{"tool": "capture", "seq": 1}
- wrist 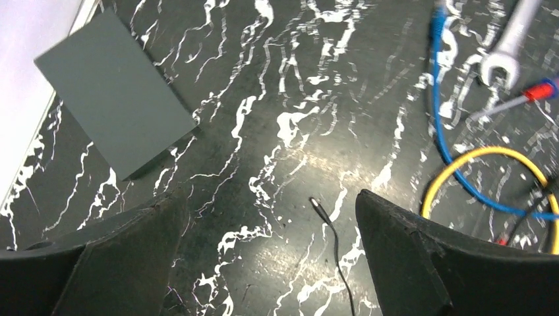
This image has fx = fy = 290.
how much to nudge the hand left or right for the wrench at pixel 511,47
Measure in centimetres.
right: 28.0
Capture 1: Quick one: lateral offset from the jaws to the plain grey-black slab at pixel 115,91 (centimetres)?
left: 16.7
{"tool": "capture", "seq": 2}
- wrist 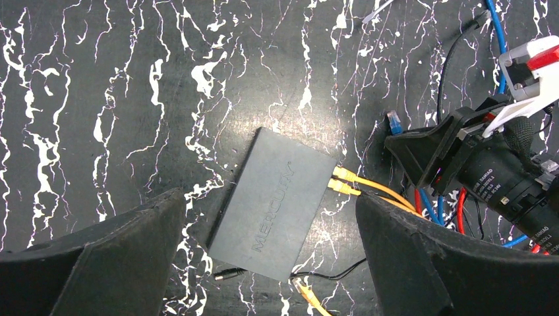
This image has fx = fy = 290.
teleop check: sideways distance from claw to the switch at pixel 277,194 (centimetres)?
right: 0.6
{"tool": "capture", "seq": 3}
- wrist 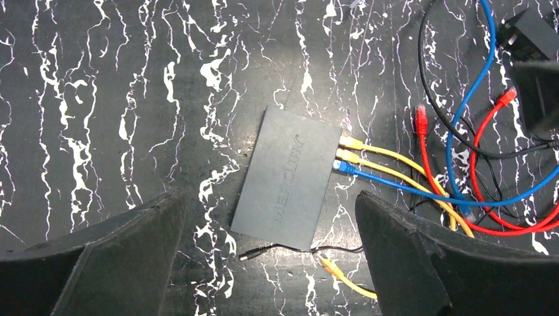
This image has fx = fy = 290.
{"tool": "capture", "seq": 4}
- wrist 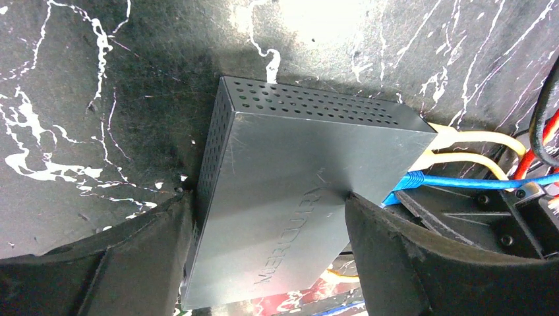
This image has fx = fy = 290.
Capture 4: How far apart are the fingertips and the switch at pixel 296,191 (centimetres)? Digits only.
2.3
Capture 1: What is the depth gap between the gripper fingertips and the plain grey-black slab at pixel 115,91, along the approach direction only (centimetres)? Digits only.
16.7
